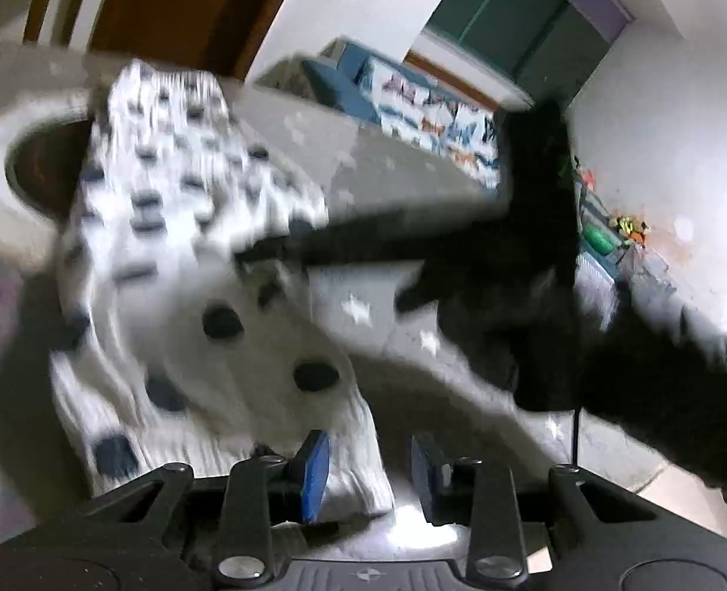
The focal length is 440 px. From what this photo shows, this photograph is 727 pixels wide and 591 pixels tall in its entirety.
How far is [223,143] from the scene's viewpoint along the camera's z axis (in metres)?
0.394

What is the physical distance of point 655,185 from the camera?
2.763 metres

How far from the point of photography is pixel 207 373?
17.9 cm

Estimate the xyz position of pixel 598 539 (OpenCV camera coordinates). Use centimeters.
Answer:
(4.0, 4.1, 5.8)

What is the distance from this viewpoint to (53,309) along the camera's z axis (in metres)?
0.179

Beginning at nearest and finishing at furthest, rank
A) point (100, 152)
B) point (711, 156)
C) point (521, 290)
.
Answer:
point (521, 290) < point (100, 152) < point (711, 156)

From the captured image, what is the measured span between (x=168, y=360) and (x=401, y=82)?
2.291 metres

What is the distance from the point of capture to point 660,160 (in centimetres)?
272.2

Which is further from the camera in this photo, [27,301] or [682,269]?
[682,269]

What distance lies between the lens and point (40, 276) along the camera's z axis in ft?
0.615

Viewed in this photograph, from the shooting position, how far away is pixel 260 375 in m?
0.188

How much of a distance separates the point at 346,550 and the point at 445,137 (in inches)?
95.50

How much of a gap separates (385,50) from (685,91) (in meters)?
2.443

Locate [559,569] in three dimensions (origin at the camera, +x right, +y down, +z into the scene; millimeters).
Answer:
(29, 40, 51)

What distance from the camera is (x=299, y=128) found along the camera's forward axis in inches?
21.93

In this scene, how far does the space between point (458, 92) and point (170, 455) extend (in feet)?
9.752

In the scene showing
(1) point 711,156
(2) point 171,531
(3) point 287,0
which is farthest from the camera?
(1) point 711,156

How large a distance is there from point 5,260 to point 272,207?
18.7cm

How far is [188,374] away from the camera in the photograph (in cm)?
17.4

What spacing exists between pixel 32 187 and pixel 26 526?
233mm

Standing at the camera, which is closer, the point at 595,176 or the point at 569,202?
the point at 569,202

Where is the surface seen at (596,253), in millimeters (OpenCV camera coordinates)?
(1589, -318, 2705)
